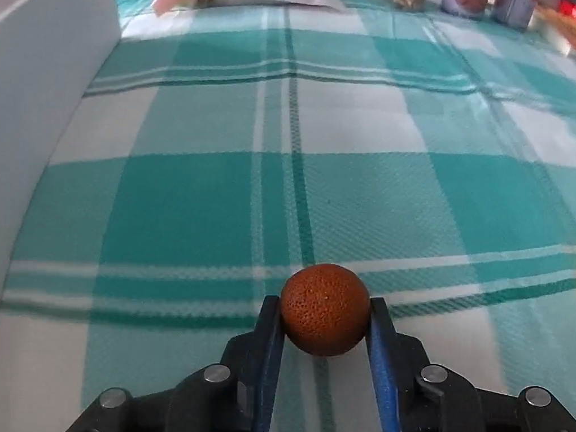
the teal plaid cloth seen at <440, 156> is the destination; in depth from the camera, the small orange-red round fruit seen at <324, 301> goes farther
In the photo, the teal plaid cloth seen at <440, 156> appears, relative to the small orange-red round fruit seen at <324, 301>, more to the right.
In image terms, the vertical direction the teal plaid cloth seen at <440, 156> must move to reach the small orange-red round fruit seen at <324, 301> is down.
